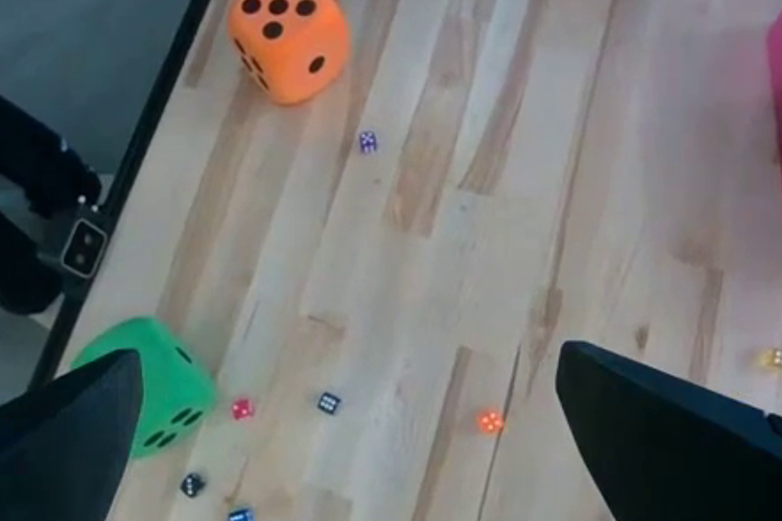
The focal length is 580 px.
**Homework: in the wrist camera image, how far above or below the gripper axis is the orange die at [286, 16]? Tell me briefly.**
Estimate: 91 millimetres up.

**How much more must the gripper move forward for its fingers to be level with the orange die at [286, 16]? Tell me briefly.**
The orange die at [286, 16] is 412 millimetres ahead.

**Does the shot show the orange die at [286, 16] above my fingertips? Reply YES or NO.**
YES.

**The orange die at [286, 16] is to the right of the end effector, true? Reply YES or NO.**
NO.

